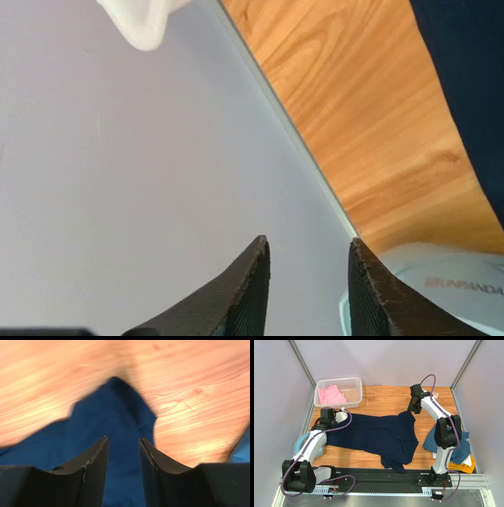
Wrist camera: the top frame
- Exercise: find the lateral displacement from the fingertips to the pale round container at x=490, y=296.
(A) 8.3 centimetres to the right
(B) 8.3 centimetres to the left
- A
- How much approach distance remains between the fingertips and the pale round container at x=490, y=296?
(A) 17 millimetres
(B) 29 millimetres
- A
